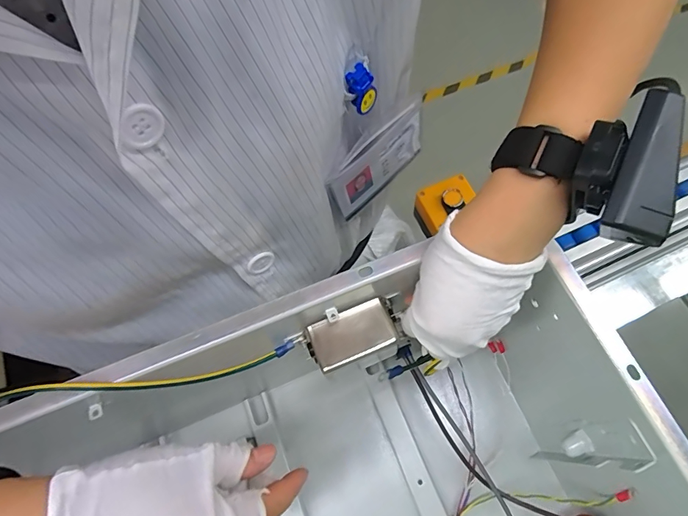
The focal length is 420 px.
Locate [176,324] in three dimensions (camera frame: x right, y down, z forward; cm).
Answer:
(-11.4, 4.6, 30.1)

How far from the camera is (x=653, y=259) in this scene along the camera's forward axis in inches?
38.62

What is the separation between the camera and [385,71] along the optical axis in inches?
10.38

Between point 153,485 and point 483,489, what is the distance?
322 millimetres

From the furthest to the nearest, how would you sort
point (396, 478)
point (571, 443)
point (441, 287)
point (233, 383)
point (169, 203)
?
point (233, 383) → point (396, 478) → point (571, 443) → point (441, 287) → point (169, 203)

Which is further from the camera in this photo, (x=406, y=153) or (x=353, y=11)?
(x=406, y=153)

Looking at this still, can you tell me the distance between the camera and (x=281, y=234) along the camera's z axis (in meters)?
0.288

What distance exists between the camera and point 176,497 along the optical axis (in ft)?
0.744

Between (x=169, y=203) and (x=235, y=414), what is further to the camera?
(x=235, y=414)

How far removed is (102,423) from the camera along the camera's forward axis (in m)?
0.462

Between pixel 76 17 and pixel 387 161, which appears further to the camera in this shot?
pixel 387 161

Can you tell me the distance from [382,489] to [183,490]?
27.3 cm

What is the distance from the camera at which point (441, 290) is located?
0.814 feet

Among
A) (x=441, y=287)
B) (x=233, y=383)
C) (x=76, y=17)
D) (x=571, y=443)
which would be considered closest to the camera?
(x=76, y=17)

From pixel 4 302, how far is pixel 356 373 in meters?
0.325

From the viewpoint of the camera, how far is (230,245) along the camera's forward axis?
0.264 m

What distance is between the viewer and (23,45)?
0.155 m

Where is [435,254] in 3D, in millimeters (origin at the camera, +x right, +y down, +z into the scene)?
(57, -2, 254)

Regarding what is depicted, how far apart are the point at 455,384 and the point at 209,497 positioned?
0.918 ft

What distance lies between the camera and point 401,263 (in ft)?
0.961

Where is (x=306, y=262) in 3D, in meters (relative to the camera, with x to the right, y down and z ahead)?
(-0.028, 0.004, 0.330)

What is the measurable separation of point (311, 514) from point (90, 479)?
0.270 m

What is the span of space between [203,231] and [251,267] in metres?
0.060
